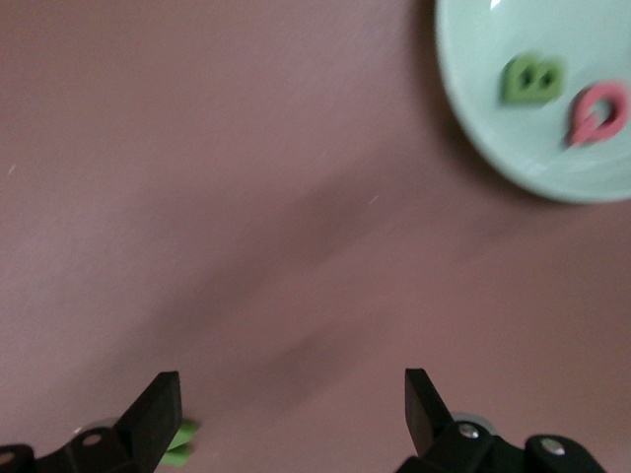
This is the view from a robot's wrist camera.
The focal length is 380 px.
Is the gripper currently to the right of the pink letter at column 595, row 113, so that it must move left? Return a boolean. false
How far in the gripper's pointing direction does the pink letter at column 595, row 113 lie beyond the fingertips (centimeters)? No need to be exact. around 7 centimeters
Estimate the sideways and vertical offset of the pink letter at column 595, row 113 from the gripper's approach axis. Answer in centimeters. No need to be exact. right by 17 centimeters, then up by 12 centimeters
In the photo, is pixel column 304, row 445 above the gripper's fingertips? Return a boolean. false
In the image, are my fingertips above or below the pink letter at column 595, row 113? below
